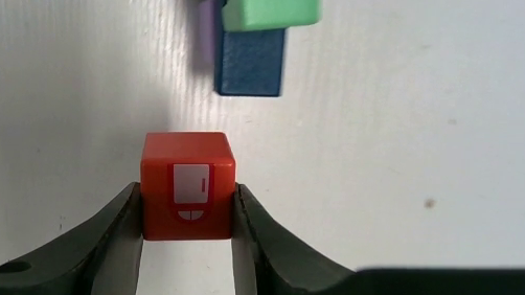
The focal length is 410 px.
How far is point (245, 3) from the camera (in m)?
0.141
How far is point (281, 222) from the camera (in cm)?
25.2
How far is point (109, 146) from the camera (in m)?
0.220
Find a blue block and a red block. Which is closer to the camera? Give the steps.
Blue block: pixel (249, 58), depth ≈ 17.6 cm
Red block: pixel (188, 167), depth ≈ 12.6 cm
Compare the depths: 12.6 < 17.6
Closer to the camera: red block
